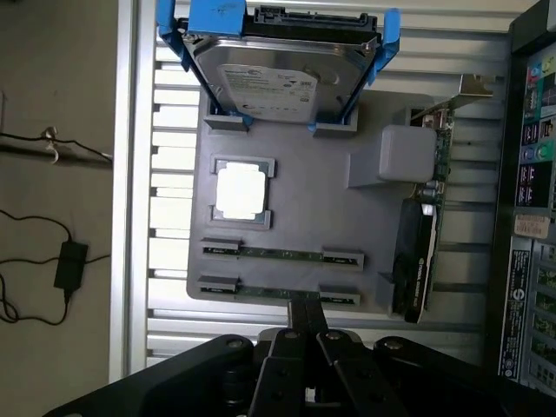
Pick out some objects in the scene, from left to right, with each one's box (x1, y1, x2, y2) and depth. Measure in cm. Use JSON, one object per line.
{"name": "black power adapter", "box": [54, 241, 89, 302], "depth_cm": 119.0}
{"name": "silver hard drive", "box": [160, 3, 399, 125], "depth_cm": 18.8}
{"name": "gray plastic tray", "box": [187, 91, 432, 312], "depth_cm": 31.7}
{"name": "black graphics card", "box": [392, 199, 437, 322], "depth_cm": 24.7}

